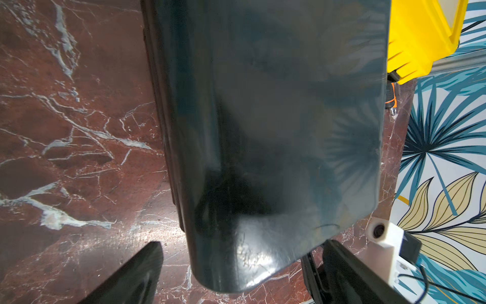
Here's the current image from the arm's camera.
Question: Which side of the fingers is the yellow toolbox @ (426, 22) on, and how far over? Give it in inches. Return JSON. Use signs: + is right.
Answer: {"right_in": 7.9}

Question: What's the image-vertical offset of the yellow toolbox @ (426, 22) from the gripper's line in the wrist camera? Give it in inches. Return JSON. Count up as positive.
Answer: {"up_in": 4.8}

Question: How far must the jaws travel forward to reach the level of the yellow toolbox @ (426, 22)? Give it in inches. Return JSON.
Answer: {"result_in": 6.4}

